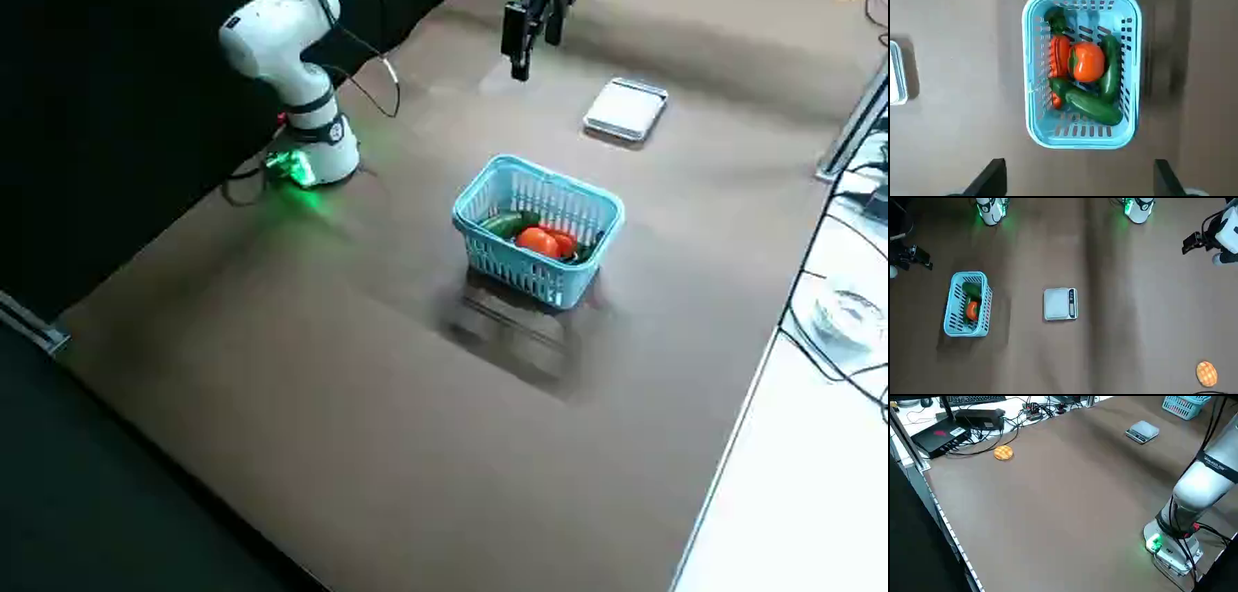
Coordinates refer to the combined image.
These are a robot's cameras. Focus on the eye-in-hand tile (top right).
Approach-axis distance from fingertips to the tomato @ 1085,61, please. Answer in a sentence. The along-axis distance from the fingertips to the tomato @ 1085,61 works out to 13.7 inches.
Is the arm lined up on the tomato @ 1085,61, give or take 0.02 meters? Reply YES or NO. NO
